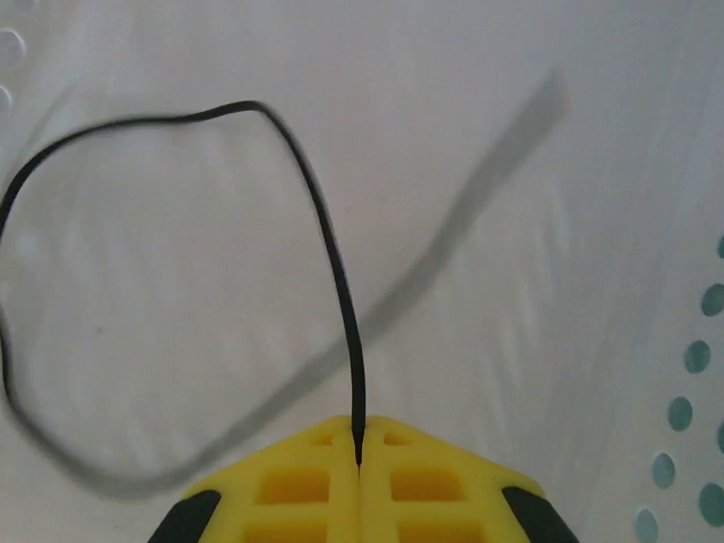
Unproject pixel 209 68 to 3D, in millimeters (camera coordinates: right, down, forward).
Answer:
(-44, -62, 134)

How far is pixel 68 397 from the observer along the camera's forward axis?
0.449ft

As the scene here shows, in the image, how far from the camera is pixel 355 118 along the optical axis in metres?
0.132

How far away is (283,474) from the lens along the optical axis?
0.233 feet

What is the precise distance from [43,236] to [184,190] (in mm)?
47

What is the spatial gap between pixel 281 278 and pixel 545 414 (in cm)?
8.8

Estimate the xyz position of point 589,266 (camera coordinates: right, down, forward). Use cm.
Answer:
(6.9, -0.2, 12.9)

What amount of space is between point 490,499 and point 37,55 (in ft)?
0.543

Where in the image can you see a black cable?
(328,226)

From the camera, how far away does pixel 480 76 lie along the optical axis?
0.130 metres

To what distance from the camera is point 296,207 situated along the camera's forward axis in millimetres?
133

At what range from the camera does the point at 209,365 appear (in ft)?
0.442

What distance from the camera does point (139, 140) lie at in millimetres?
135

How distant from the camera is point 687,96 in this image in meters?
0.125

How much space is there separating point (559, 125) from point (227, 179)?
0.326ft
